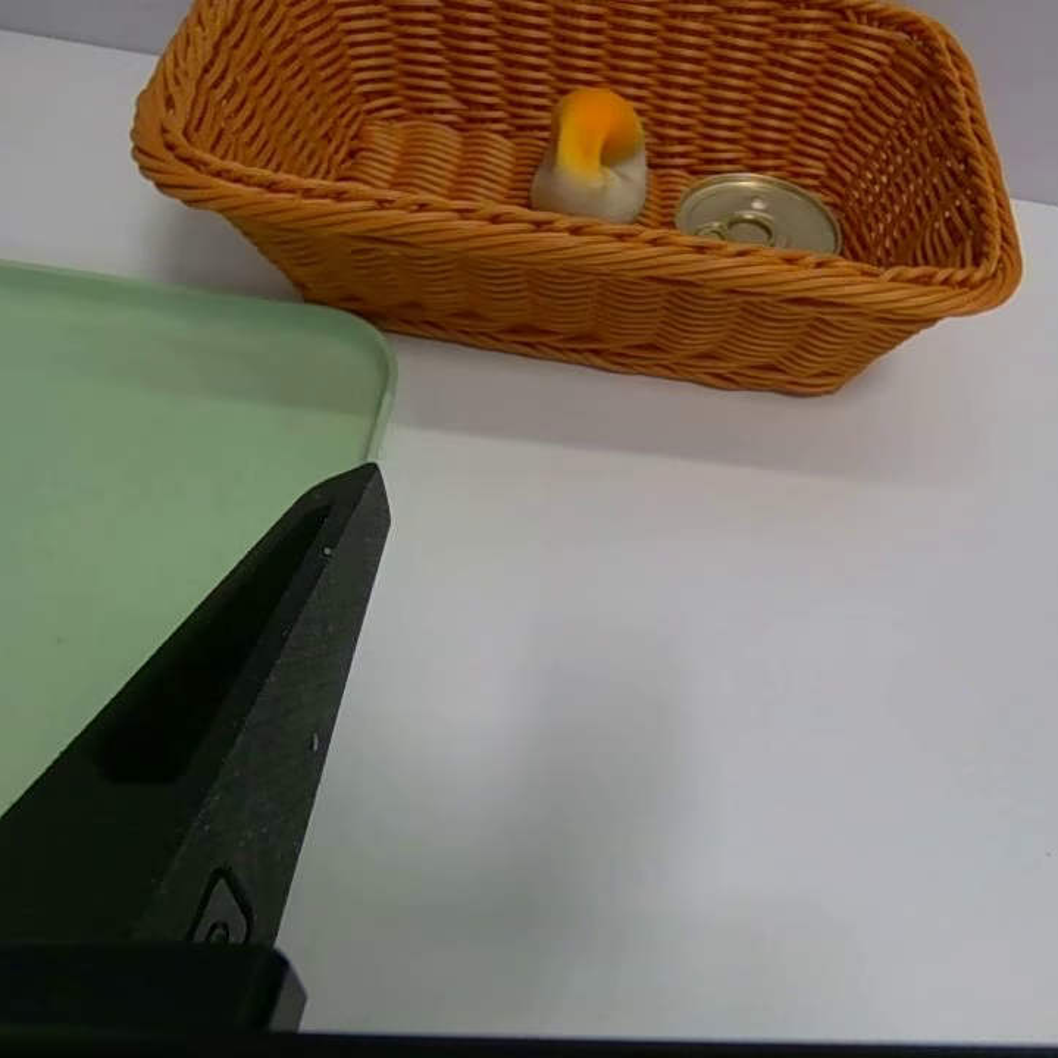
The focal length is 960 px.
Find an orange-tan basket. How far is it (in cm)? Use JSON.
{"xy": [340, 115], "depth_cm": 41.9}
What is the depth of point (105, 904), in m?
0.07
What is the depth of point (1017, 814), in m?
0.30
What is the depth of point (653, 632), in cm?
32.2
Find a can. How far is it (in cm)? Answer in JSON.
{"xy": [745, 207], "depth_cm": 38.5}
